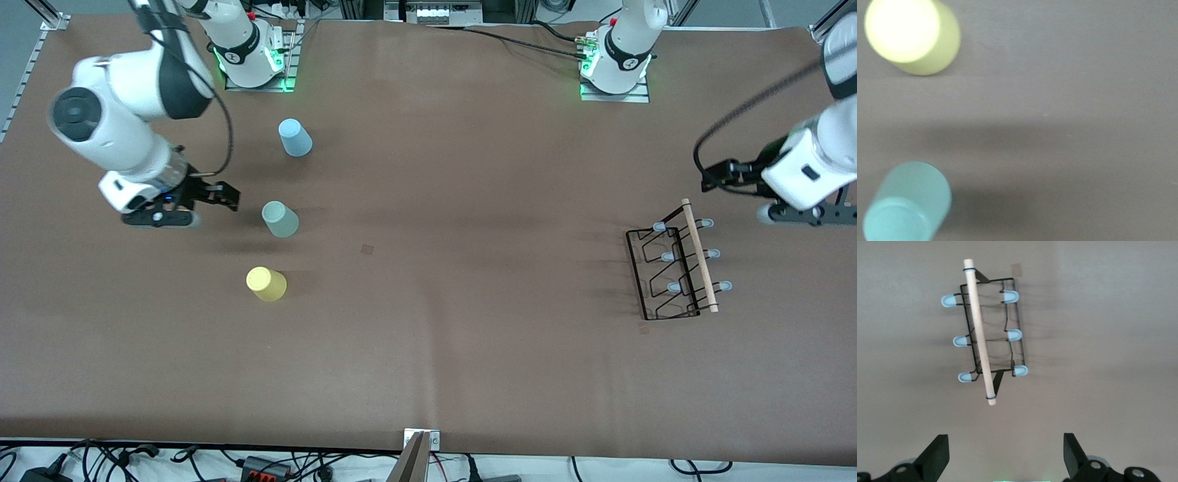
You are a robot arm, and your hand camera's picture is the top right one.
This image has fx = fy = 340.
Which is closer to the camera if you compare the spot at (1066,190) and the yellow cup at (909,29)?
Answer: The yellow cup at (909,29)
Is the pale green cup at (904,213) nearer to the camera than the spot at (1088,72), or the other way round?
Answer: The pale green cup at (904,213)
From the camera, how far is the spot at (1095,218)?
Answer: 36.8 centimetres
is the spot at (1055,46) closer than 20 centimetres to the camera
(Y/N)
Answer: N
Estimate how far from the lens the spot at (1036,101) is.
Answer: 34.5 centimetres
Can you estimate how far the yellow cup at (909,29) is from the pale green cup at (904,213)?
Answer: 14.5 centimetres
